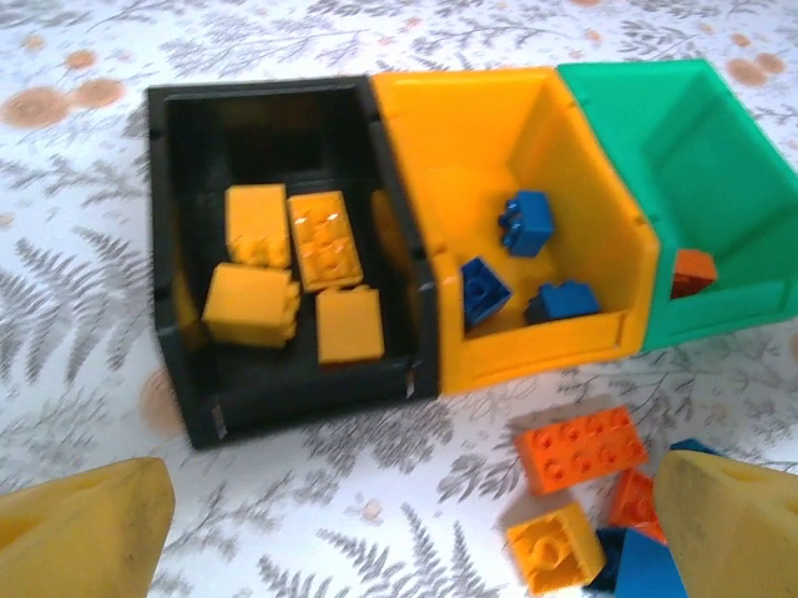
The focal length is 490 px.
<question>Suppose the picture were reflected as in a mirror. Where would the yellow brick near x=253, y=302 sit relative to the gripper, right or left? Answer in JSON.</question>
<answer>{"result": "right"}</answer>
<question>Which direction word would guide someone correctly about where the small blue brick near x=528, y=221 is relative to the yellow brick near x=253, y=302, left or right? Answer in JSON.</question>
<answer>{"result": "right"}</answer>
